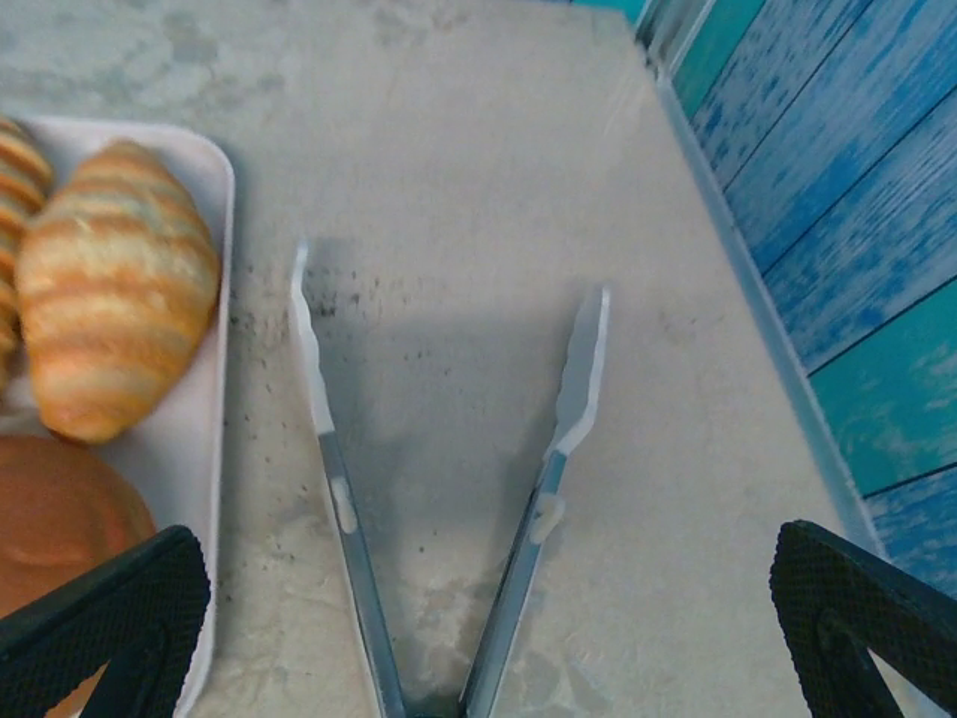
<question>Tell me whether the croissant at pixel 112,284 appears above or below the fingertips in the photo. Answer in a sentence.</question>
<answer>In the photo, the croissant at pixel 112,284 is above the fingertips.</answer>
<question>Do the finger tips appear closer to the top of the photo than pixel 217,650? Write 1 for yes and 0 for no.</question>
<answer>1.</answer>
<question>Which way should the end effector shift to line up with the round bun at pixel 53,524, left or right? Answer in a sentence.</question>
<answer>The round bun at pixel 53,524 lies to the gripper's left.</answer>
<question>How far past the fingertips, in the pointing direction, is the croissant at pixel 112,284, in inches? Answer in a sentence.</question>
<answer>Along the gripper's pointing direction, the croissant at pixel 112,284 lies ahead of the fingertips by 5.0 in.</answer>
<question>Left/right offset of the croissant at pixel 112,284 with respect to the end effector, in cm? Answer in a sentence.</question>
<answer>In the left-right direction, the croissant at pixel 112,284 is displaced from the claw by 13.6 cm left.</answer>
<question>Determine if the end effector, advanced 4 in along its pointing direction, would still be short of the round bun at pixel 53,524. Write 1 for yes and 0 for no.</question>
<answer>0</answer>
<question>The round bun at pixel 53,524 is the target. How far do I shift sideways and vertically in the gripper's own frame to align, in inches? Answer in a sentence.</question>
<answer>The in-plane displacement from the gripper axis to the round bun at pixel 53,524 amounts to 5.0 in left and 1.9 in down.</answer>
